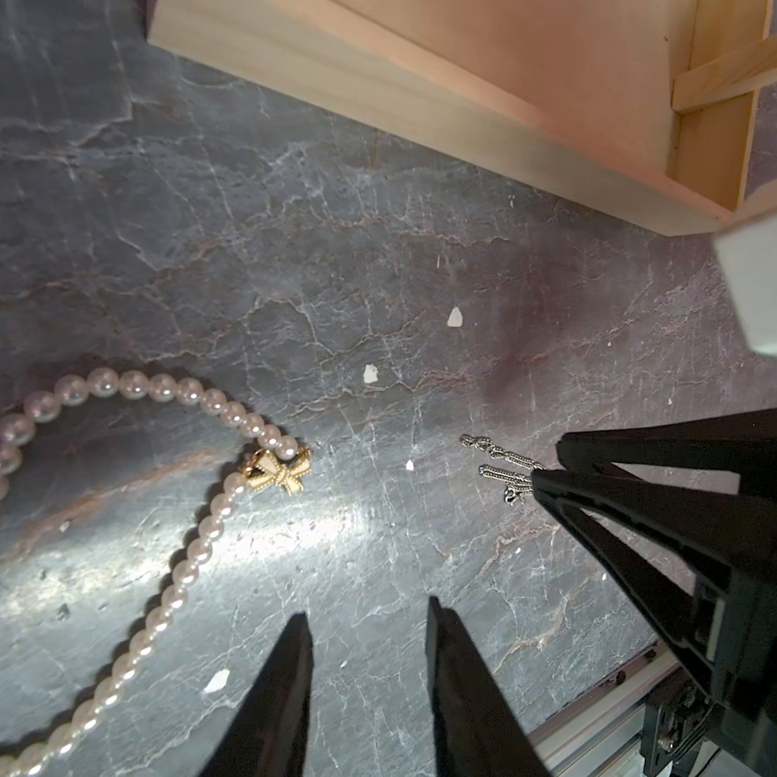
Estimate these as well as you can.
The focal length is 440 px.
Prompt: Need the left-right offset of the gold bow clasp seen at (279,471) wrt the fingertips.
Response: Left: 1.3 inches.

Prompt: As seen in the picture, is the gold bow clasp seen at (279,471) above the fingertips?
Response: Yes.

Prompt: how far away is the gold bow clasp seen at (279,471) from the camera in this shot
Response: Around 5.9 inches.

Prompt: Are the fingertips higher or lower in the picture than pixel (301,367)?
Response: Lower.

